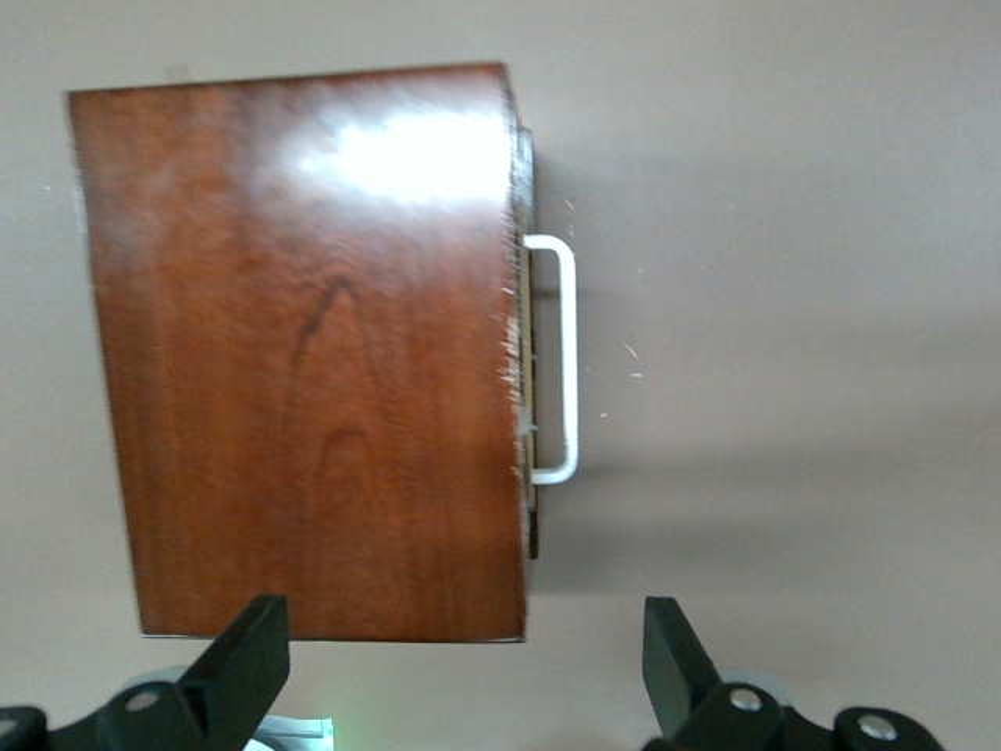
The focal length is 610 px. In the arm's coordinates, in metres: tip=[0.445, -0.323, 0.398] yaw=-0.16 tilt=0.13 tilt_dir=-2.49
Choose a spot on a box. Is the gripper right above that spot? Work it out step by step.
Box: at (312, 344)
Where the gripper would land: (519, 425)
Error right in the picture ≈ -0.122 m
Error up in the picture ≈ 0.049 m
Picture right, in the arm's axes = (cos(yaw), sin(yaw)) = (cos(-0.16), sin(-0.16)) = (0.987, -0.159)
Picture up, in the arm's axes = (-sin(yaw), cos(yaw)) = (0.159, 0.987)
Move = error right × picture right + error up × picture up = -0.122 × (0.987, -0.159) + 0.049 × (0.159, 0.987) = (-0.113, 0.068) m
Target = tip + move = (0.445, -0.323) + (-0.113, 0.068) = (0.332, -0.255) m
Distance to move = √((-0.113)² + 0.068²) = 0.132 m
Lined up (within 0.02 m)? 0.132 ≥ 0.02, so no
